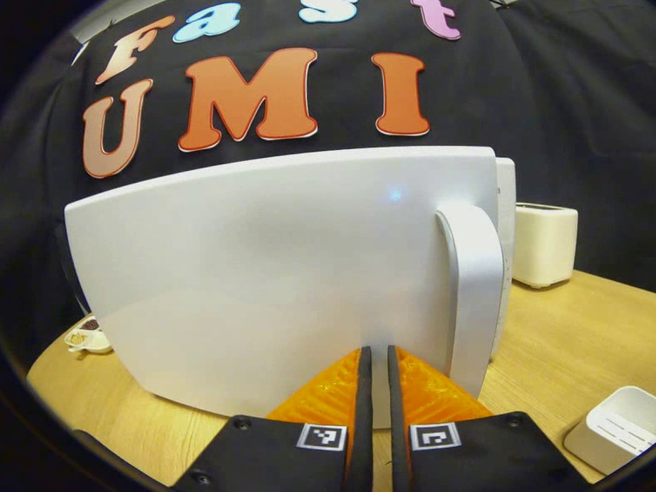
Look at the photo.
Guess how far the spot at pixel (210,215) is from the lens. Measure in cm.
About 13.5 centimetres.
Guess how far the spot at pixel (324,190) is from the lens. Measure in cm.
About 12.6 centimetres.
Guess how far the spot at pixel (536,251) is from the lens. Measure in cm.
About 40.3 centimetres.
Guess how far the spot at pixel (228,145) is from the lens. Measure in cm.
About 65.5 centimetres.
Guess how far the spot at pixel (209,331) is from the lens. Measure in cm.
About 15.4 centimetres.
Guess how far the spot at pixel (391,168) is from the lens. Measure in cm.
About 11.9 centimetres.
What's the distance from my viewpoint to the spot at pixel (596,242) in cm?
About 53.7 centimetres.
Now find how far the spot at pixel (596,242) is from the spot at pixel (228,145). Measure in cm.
About 118.7 centimetres.
